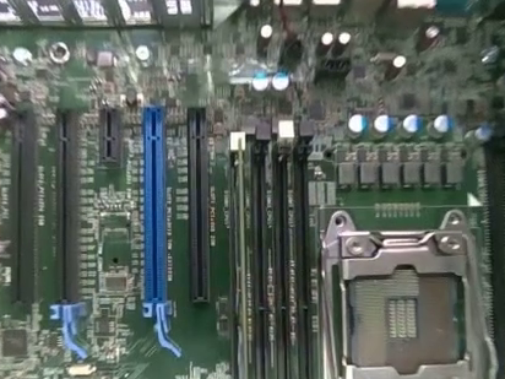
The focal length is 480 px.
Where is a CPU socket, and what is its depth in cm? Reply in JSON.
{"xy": [407, 345], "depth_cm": 22.6}
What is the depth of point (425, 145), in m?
0.234
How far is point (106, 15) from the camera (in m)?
0.224
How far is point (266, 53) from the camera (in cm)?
23.5
